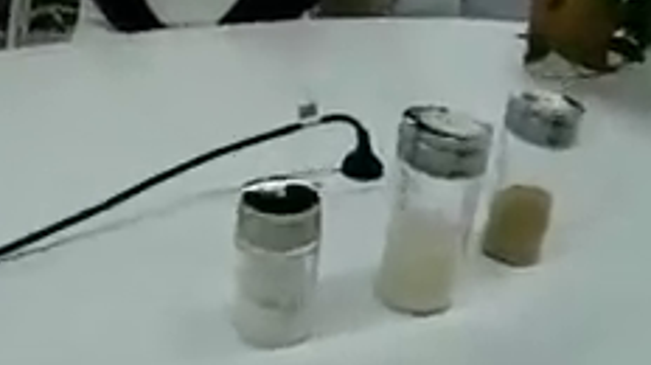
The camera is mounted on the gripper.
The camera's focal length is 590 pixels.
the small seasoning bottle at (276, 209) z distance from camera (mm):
296
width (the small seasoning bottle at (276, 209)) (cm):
4.2
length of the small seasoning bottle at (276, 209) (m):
0.095
